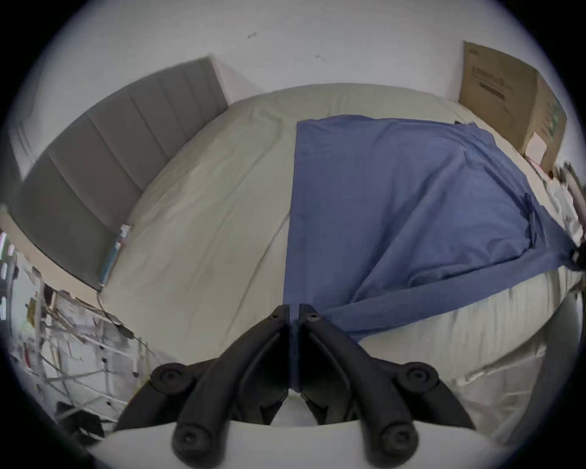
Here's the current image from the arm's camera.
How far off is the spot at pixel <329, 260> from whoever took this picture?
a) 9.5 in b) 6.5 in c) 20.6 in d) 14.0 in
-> b
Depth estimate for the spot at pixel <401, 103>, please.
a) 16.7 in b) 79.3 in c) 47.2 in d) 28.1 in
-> a
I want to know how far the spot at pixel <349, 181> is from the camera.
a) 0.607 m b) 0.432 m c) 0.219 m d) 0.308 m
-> c
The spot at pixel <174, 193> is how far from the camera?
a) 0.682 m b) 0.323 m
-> b
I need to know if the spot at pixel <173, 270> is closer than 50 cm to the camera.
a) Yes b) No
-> a
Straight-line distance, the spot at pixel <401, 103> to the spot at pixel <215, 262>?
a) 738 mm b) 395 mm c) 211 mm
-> a
